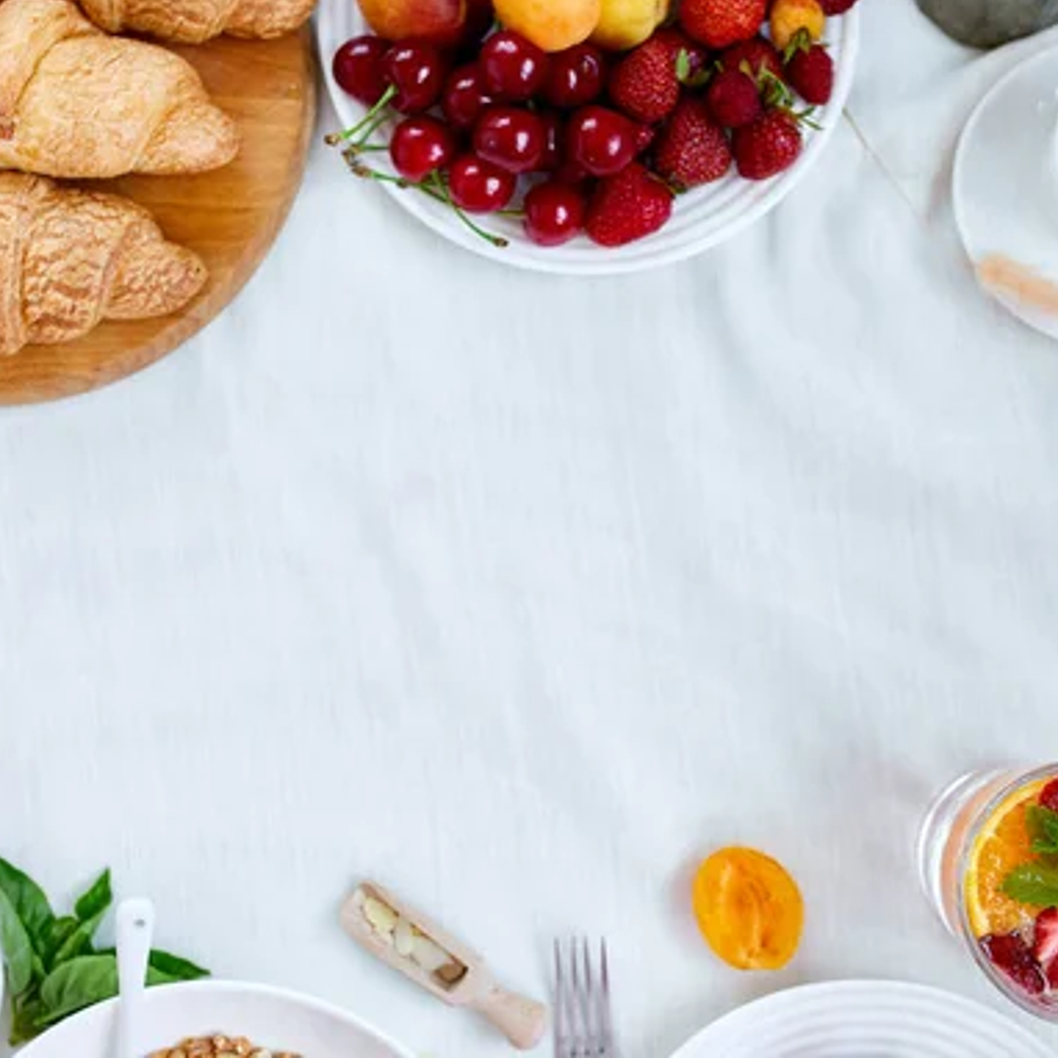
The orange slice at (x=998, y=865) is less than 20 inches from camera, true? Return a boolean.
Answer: false
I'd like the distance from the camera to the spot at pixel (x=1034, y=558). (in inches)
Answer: Around 39.1 inches.
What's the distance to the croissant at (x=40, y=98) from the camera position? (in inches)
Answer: Roughly 36.2 inches.
